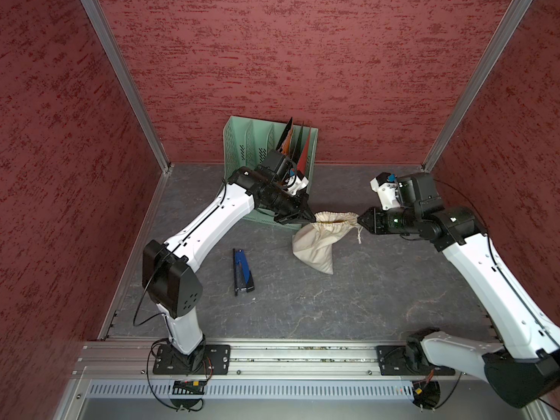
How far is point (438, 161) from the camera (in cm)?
120.4
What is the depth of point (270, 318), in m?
0.829
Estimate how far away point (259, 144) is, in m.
1.075
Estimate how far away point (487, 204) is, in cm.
91.4
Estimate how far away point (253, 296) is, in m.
0.872
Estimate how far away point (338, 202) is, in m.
1.118
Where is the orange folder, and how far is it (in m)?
(286, 146), 0.850 m
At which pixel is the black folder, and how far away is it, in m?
(278, 148), 0.849 m
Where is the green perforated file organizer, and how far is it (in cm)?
(240, 145), 110.7 cm
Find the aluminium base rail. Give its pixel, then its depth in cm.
(325, 360), 76.8 cm
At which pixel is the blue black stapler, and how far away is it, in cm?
(243, 278), 88.3 cm
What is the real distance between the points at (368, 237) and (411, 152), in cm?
48.2
